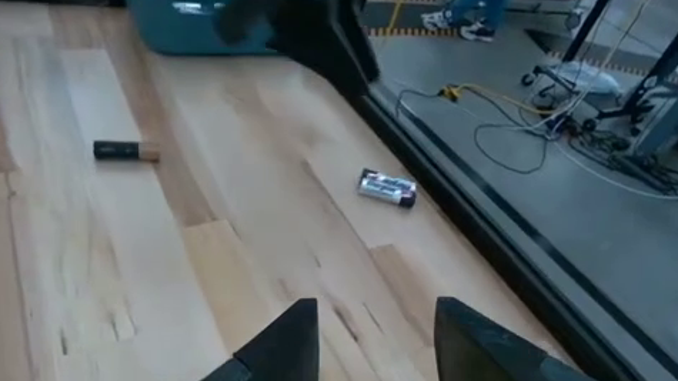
After rotating this photo by 360 degrees, is the small silver battery @ (381, 187) to the right or left of the small dark battery @ (140, 151)?
(A) right
(B) left
-> A
If the small silver battery @ (381, 187) tows the small dark battery @ (140, 151) behind it, which way is the pair heading in the image, right or left?
(A) right
(B) left
-> A
